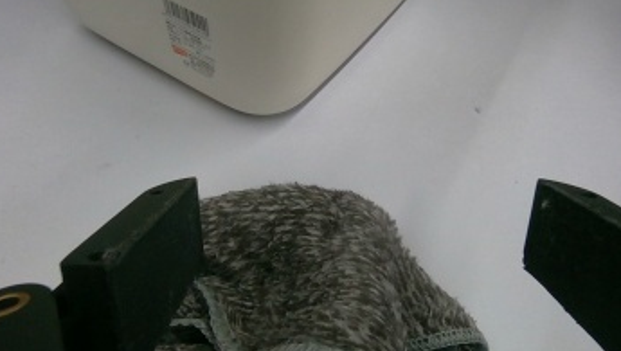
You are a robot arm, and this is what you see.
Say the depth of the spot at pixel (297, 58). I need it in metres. 0.182 metres
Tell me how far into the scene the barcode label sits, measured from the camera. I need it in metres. 0.181 metres
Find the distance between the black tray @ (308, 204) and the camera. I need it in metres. no black tray in view
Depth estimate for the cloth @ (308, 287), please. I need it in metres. 0.124 metres
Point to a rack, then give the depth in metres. not visible
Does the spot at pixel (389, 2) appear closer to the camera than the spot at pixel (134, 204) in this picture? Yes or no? no
